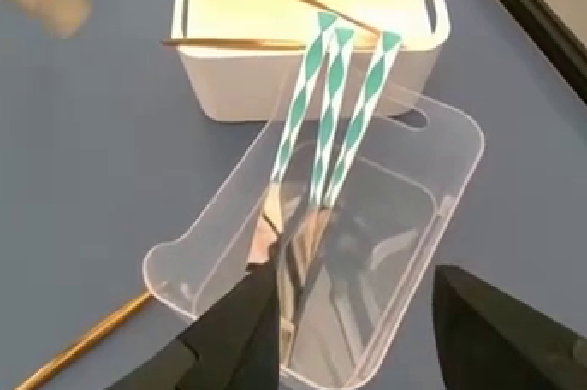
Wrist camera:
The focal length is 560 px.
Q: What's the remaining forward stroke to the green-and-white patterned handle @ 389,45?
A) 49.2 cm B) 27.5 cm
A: B
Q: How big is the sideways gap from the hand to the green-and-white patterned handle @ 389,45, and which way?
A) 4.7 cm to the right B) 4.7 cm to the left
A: A
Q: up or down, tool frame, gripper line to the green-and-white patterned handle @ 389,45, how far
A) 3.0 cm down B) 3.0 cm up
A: B
